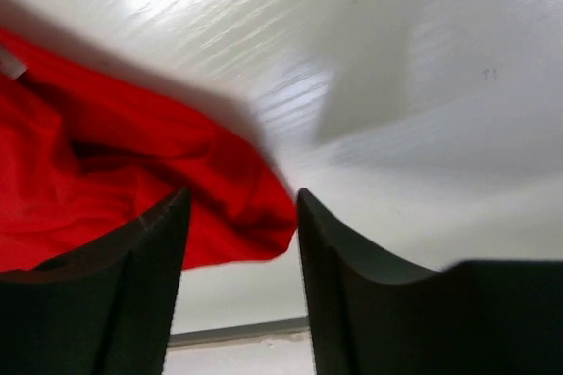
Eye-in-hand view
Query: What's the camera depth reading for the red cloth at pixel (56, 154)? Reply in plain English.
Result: Estimated at 0.174 m.
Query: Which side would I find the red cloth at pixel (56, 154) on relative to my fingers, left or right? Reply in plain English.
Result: Should be left.
